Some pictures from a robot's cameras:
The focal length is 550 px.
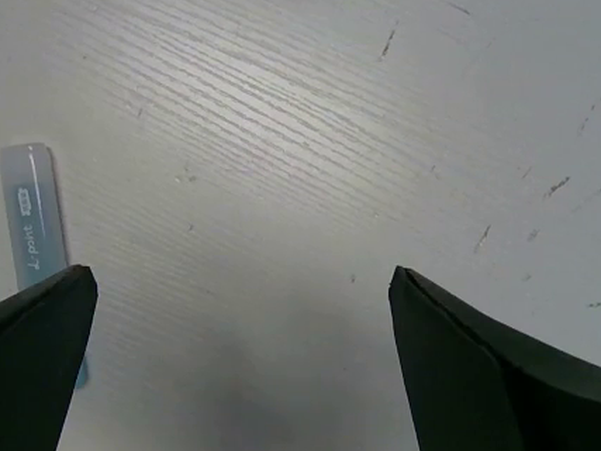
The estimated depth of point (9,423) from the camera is 99 mm.
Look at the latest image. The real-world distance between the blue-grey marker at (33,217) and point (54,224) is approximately 10 mm.
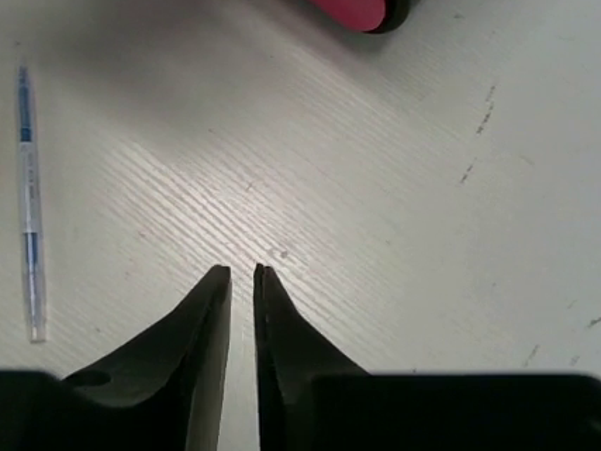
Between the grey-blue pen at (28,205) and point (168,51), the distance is 114 mm.
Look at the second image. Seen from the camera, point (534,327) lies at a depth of 306 mm.
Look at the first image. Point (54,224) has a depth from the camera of 258 mm.
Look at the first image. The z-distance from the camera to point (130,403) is 266 mm.
